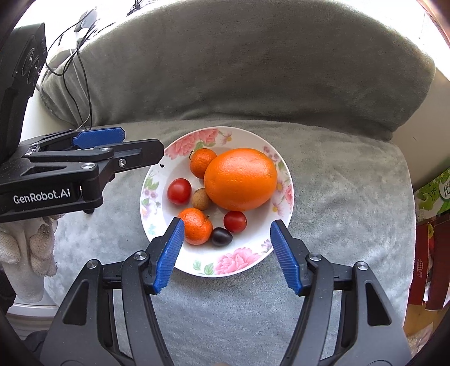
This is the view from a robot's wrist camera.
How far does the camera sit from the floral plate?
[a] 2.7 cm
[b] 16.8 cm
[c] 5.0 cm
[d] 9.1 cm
[b] 16.8 cm
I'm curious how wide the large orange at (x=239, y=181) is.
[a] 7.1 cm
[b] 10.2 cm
[a] 7.1 cm
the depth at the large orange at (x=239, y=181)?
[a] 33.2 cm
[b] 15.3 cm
[b] 15.3 cm
